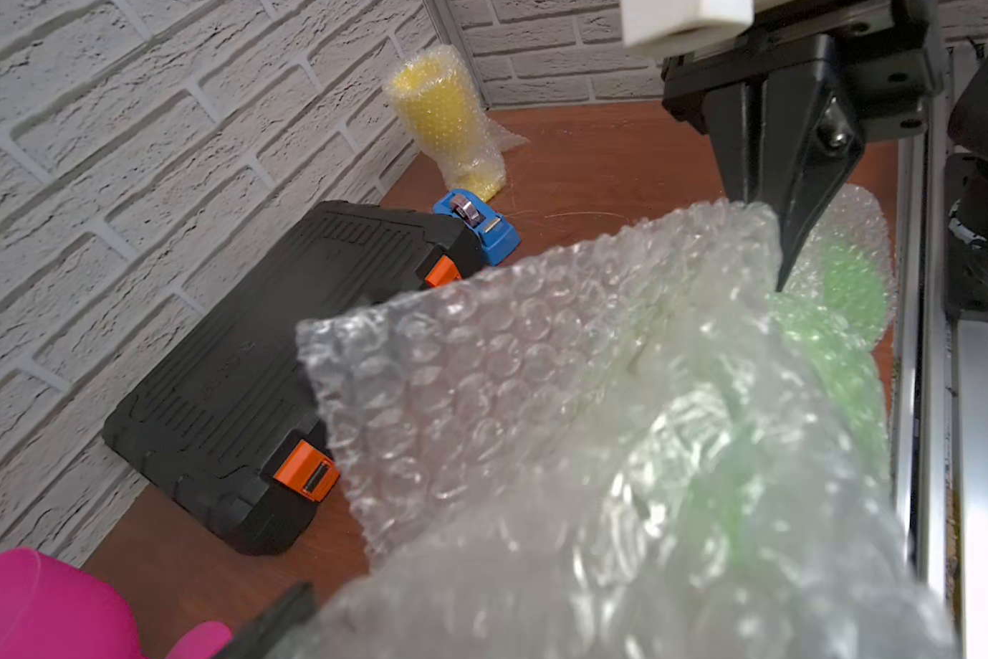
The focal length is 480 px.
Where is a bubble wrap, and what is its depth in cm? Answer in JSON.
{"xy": [431, 89], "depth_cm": 58.0}
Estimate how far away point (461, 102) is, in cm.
60.4
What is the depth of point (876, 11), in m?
0.161
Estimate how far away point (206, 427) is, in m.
0.450
